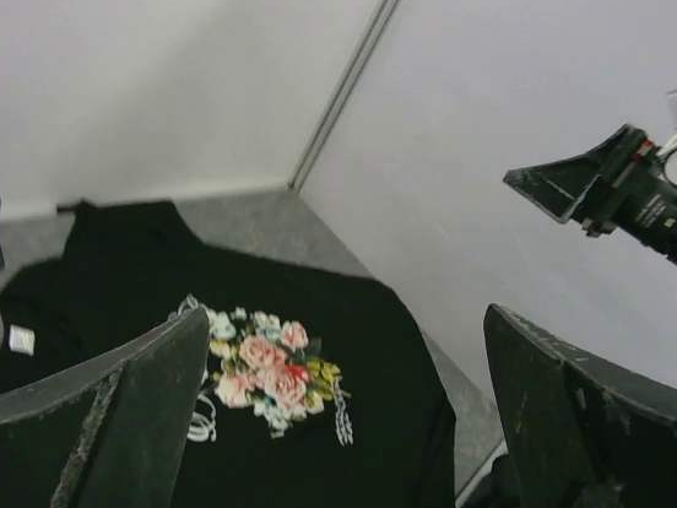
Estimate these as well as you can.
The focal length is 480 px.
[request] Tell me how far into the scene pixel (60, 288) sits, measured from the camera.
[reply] Roughly 66.7 centimetres.
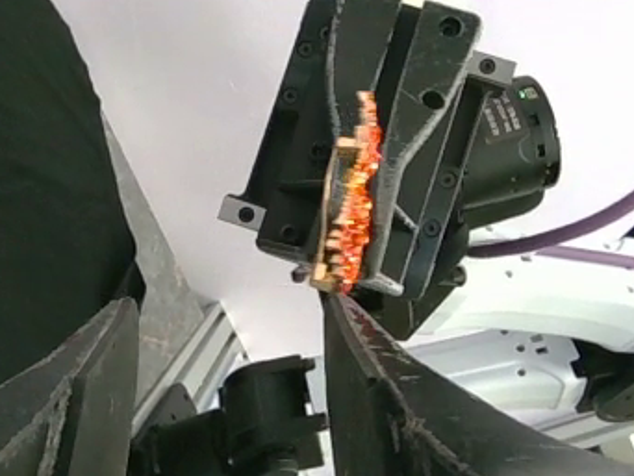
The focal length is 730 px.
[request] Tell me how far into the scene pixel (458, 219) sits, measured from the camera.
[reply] Roughly 36.0 centimetres.
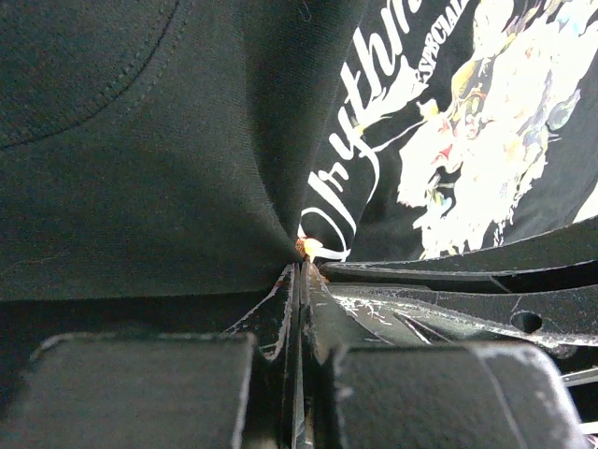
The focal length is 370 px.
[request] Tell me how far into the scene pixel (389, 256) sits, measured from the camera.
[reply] Roughly 21.0 centimetres.
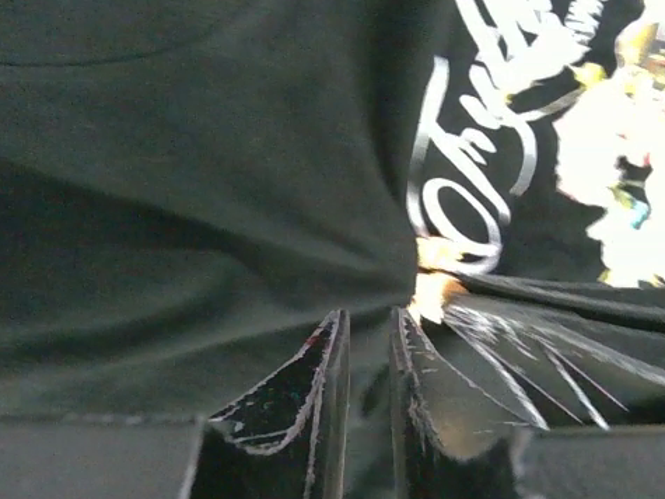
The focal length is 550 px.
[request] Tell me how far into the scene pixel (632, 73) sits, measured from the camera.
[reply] Roughly 21.8 centimetres.
